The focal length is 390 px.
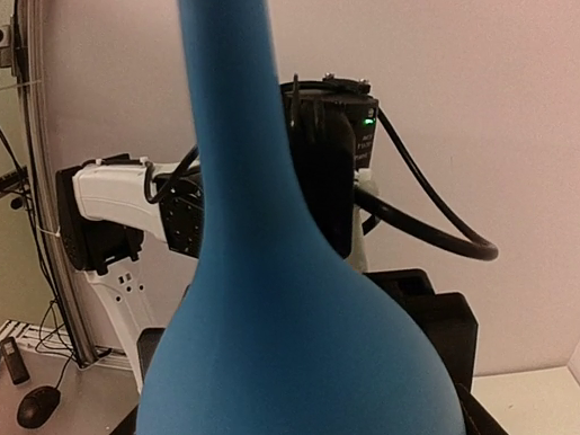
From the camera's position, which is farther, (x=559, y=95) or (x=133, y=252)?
(x=559, y=95)

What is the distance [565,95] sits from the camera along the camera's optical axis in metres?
0.479

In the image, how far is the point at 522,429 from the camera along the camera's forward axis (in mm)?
547

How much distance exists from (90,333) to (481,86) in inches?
32.67

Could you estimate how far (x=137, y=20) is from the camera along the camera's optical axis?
1.569ft

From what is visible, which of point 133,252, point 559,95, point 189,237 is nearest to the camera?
point 189,237

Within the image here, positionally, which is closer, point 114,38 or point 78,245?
point 78,245

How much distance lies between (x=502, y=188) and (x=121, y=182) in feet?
1.750

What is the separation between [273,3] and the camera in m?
0.465

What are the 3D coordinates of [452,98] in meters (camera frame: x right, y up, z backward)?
(0.229, 0.169, -0.499)

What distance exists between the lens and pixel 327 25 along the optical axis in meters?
0.473

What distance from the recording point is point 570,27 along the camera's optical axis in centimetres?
43.7

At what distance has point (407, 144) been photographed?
1.735 feet

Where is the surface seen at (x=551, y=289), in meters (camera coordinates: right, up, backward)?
(0.495, -0.137, -0.612)

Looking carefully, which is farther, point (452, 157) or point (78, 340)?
point (78, 340)

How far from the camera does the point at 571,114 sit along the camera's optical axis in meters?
0.489

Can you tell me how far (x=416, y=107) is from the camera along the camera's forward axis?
509 mm

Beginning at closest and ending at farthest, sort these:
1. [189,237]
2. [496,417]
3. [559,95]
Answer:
[189,237] < [559,95] < [496,417]

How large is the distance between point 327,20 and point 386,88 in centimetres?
12.3

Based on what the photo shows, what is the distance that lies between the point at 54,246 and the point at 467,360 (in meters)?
0.678

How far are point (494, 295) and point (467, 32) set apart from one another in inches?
17.69

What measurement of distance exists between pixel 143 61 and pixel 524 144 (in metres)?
0.584

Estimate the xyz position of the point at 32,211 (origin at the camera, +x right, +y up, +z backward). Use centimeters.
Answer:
(-49.3, 1.2, -62.9)
